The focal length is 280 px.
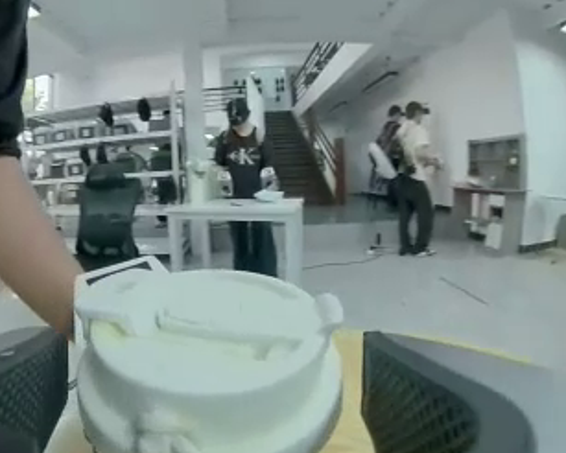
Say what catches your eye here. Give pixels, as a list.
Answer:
- white lid (205, 347)

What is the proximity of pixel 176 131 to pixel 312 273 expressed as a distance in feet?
6.62

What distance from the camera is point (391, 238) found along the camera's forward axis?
3.82 m

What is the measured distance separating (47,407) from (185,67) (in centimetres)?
374.3

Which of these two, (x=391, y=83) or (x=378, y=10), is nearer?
(x=378, y=10)

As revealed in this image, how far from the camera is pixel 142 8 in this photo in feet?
7.46

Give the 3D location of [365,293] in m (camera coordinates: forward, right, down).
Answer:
(2.360, 0.695, 0.557)

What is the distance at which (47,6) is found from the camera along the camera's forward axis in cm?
168.4

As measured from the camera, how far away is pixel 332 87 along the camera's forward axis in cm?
502.8

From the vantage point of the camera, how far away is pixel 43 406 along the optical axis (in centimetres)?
9.0

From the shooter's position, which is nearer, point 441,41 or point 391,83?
point 441,41

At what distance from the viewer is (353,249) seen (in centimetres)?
359.8

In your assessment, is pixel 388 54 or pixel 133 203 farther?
pixel 388 54

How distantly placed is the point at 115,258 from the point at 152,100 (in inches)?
72.13

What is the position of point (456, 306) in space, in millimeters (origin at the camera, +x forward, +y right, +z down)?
(2036, 1315, 607)

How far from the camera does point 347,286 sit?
2517mm

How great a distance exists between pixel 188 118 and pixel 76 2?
189.7cm

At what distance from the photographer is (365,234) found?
3759mm
